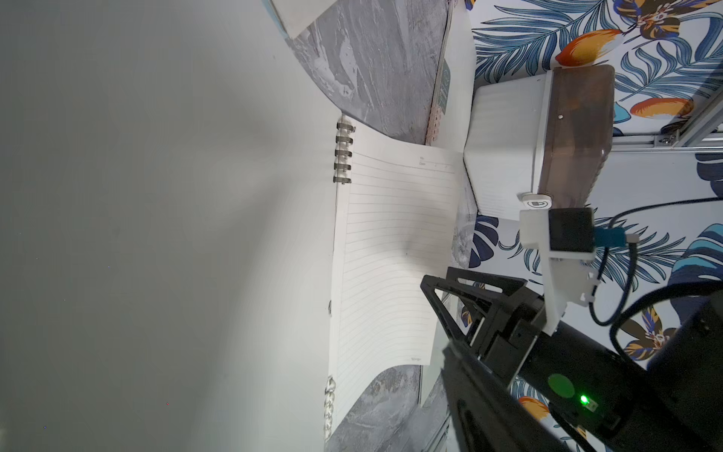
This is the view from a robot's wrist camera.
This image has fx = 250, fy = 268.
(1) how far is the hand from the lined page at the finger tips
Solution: The lined page is 20.7 cm away.
